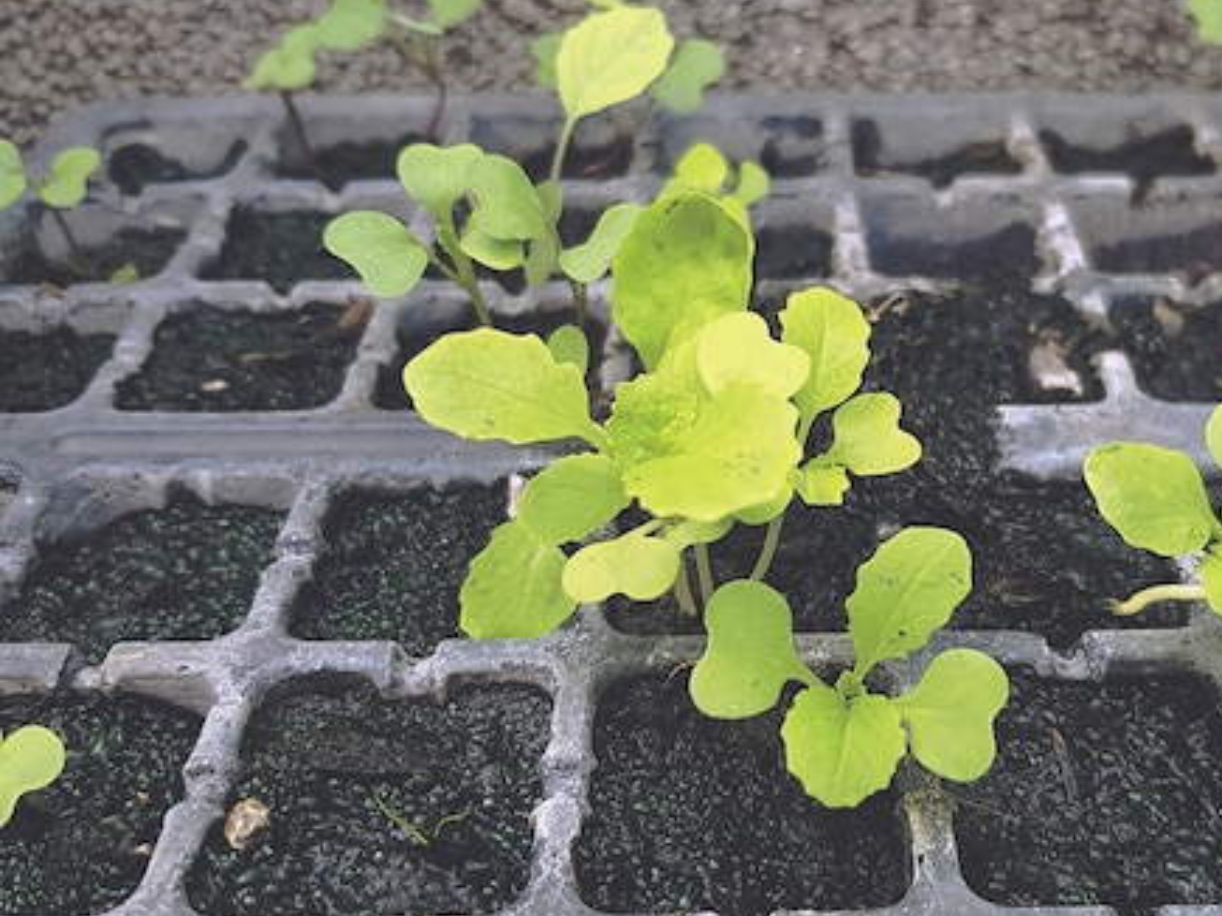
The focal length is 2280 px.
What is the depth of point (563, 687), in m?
0.26
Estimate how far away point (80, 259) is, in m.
0.34
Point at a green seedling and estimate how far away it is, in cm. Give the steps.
Position in the image: (658, 425)
Edge pixels: (462, 594), (855, 307)
Span in the image = sqrt((855 - 462)**2 + (594 - 307)**2) = 487 px
Real span ~ 5.2 cm
Distance = focal length * real span / span in the image = 2280 * 5.2 / 487 = 24.3 cm
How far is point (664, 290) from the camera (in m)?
0.25
